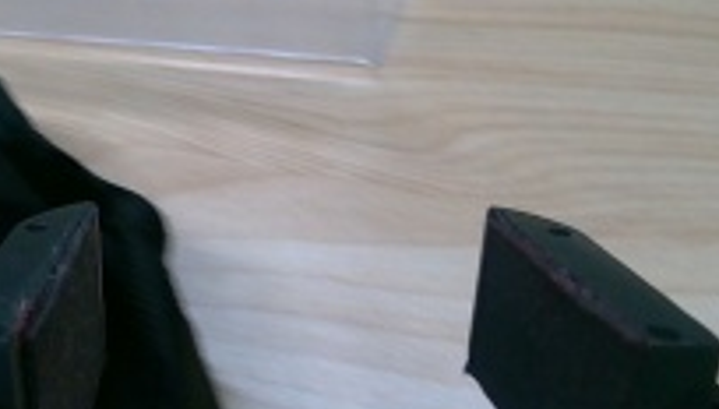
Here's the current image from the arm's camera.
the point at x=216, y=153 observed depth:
22.0 centimetres
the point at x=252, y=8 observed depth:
23.2 centimetres
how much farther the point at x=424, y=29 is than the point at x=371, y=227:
4.5 centimetres
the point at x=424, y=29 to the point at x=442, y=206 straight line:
6.9 centimetres
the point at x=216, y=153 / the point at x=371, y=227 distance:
5.3 centimetres
